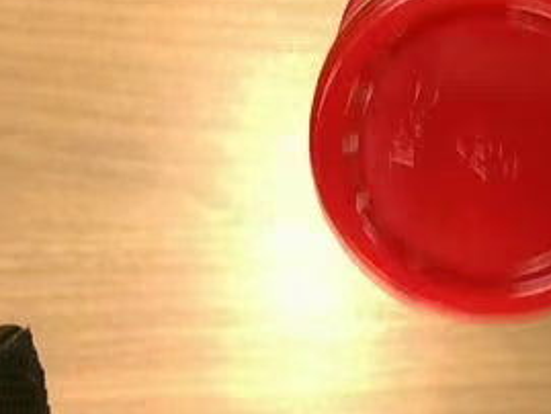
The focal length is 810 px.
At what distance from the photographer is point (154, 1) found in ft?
0.834

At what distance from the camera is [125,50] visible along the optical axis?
262mm

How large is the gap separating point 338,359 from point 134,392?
0.074 m

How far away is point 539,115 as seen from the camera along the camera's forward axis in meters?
0.127

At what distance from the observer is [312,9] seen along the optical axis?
9.53 inches

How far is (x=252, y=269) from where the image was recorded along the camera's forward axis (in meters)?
0.273

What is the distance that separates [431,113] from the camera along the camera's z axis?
0.430ft

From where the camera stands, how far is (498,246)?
13.6 cm

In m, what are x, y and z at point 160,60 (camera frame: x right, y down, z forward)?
(-0.036, -0.047, 0.260)

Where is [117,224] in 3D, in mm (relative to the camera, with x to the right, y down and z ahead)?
(-51, 5, 281)

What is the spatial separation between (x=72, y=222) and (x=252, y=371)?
0.078 m

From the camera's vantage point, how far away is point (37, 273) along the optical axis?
29.4 cm

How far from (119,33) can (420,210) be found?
0.154m

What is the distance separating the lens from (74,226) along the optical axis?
285 mm

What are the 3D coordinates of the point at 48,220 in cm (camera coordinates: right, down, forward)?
(-7.4, 0.3, 28.7)
